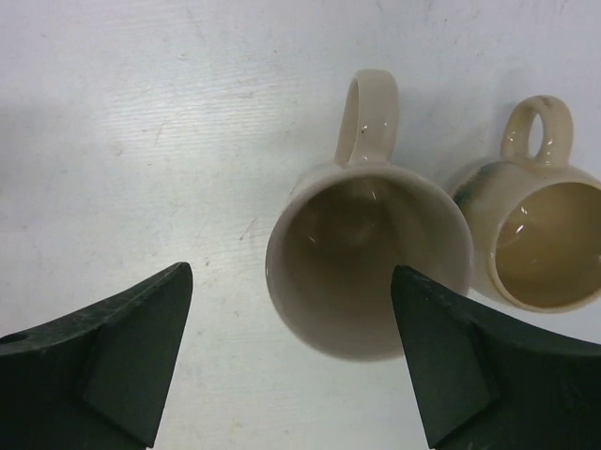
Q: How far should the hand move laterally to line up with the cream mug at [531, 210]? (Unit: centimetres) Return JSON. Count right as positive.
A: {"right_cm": 18.3}
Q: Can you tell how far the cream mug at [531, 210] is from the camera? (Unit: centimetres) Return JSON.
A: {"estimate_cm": 28.3}
